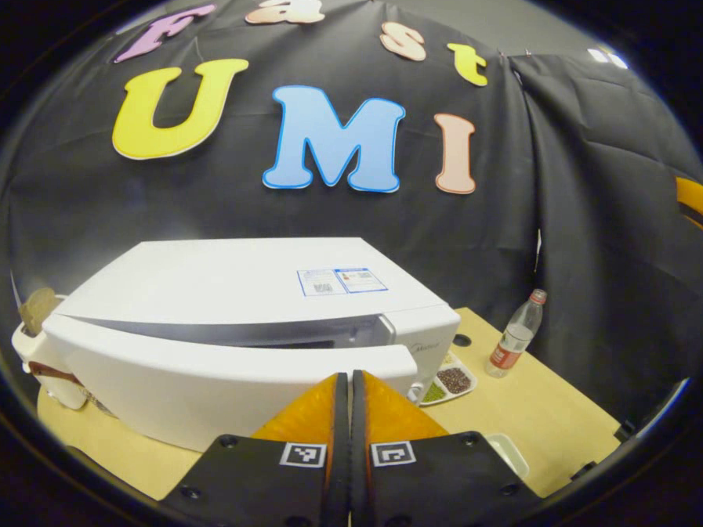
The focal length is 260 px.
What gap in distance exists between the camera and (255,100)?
0.425m

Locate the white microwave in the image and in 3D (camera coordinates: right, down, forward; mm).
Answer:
(223, 289), at (-128, 30, 227)

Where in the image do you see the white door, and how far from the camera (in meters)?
[200, 383], 0.118 meters

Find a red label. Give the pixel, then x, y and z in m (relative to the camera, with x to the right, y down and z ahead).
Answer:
(505,358), at (0.323, 0.225, 0.416)

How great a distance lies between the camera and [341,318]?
0.207 m

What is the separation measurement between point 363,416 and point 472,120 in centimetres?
91.0

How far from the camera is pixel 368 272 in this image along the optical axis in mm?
305

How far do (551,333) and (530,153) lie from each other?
30.62 inches

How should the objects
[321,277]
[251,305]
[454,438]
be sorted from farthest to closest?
1. [321,277]
2. [251,305]
3. [454,438]

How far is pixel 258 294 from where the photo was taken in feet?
0.740

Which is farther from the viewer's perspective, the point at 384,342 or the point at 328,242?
the point at 328,242

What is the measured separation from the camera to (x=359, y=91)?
19.57 inches

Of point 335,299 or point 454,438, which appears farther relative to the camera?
point 335,299

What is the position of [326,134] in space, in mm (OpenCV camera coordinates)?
(-58, -342, 511)

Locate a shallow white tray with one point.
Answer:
[507, 452]

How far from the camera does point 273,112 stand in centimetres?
45.1

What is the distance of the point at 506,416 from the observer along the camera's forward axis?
1.065 feet

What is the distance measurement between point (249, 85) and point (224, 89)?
0.061 m

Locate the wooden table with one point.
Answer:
(552, 413)

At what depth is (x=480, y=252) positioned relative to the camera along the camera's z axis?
77.9 centimetres

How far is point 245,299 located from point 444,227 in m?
0.654

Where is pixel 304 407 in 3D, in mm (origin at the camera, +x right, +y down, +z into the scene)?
(-21, 74, 95)
